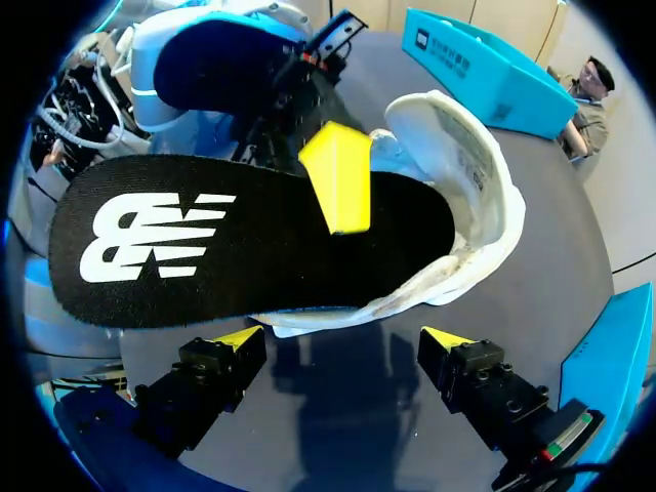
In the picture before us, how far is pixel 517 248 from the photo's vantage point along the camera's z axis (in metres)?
0.206

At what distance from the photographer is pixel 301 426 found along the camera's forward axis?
157 mm

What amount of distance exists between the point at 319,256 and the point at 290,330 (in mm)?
121

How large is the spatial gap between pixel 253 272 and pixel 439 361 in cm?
8.2

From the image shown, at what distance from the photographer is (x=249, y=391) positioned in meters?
0.168

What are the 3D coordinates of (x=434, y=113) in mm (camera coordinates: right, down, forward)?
(41, -62, 75)

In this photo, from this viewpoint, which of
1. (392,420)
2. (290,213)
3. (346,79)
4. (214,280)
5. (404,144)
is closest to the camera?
(214,280)

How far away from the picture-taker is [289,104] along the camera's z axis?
86 millimetres

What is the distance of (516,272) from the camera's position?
19.8cm

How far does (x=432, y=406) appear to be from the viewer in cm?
16.0

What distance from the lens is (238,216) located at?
6.1 centimetres

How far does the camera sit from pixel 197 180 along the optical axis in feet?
0.172

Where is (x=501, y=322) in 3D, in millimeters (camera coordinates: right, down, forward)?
(176, 78, 182)

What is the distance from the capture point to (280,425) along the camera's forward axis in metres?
0.157

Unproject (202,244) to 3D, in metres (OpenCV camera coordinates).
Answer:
(-0.040, -0.002, 0.052)

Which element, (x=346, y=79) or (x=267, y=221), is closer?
(x=267, y=221)

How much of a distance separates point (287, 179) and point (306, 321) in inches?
2.77

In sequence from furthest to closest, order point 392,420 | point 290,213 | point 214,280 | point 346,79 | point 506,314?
point 346,79
point 506,314
point 392,420
point 290,213
point 214,280

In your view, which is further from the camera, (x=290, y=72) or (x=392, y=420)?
(x=392, y=420)

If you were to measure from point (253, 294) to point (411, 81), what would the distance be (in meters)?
0.455

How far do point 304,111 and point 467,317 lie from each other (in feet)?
0.724

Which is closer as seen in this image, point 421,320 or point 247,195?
point 247,195

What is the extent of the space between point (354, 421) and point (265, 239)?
0.635 ft
